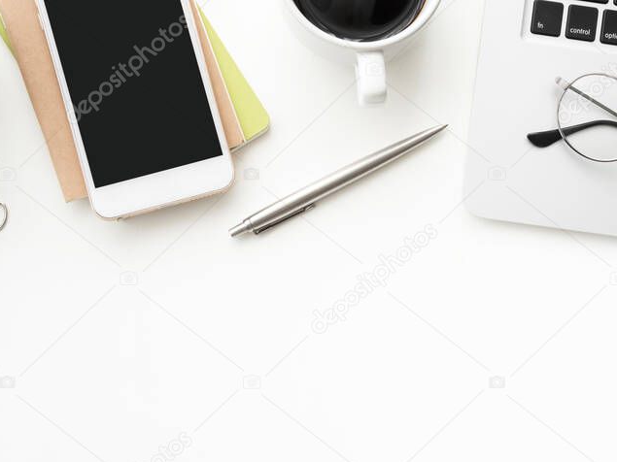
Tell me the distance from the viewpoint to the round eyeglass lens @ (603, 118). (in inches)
19.3 inches
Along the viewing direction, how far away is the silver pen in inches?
19.6 inches
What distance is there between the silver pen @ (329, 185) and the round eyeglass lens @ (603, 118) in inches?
6.1 inches
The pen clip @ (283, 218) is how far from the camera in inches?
19.8 inches
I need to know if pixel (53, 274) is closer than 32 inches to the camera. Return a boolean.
true
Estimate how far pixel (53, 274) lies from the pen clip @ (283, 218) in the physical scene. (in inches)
5.3 inches
